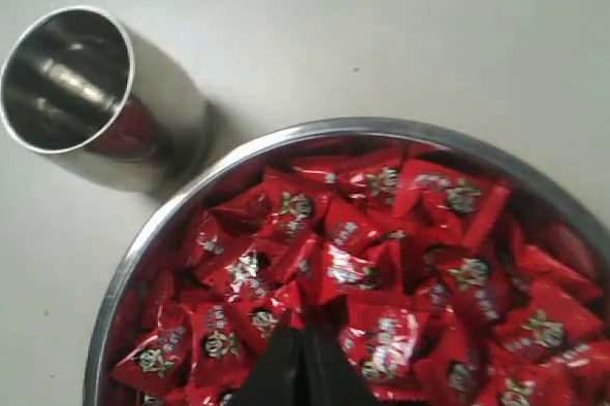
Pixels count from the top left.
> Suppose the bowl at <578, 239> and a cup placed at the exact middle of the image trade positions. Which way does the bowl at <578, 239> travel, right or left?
Left
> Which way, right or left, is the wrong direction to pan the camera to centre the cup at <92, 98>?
Right
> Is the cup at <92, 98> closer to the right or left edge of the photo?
Left
